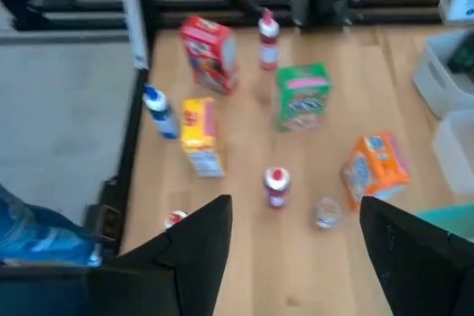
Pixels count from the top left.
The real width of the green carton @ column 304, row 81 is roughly 0.07 m.
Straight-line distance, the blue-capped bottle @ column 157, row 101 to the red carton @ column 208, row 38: 0.12 m.
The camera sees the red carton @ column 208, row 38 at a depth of 0.44 m.
